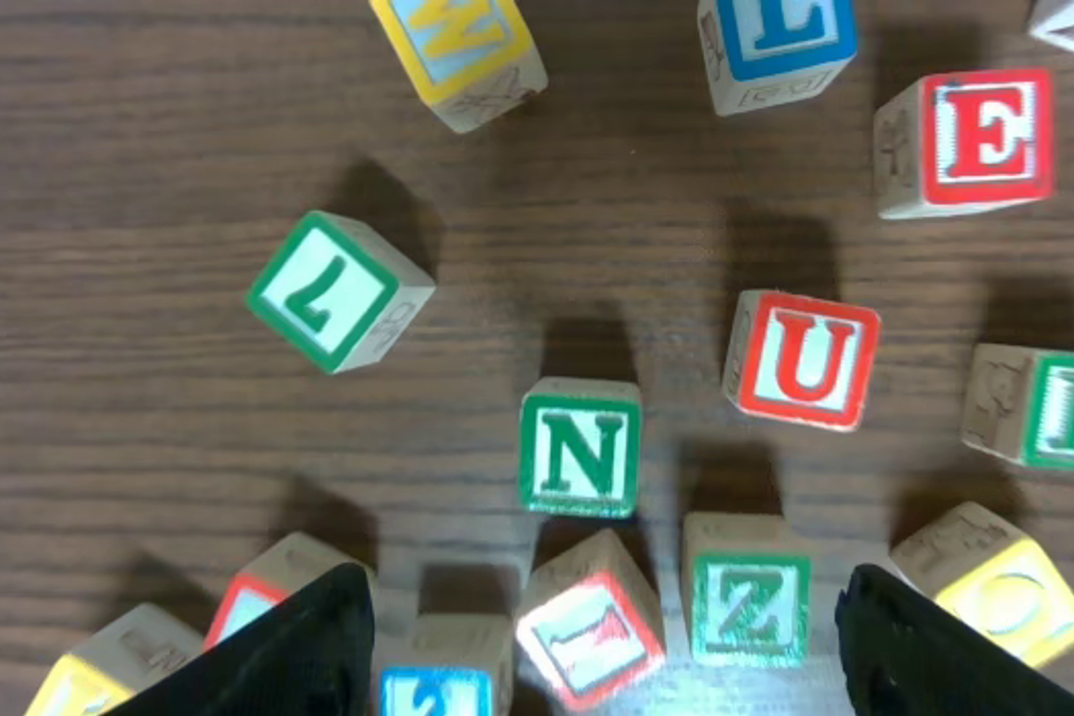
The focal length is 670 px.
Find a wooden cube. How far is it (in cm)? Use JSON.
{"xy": [966, 125], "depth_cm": 15.3}
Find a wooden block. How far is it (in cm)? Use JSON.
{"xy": [588, 612], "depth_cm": 16.9}
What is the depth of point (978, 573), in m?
0.164
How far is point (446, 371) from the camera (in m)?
0.195
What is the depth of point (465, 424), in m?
0.196
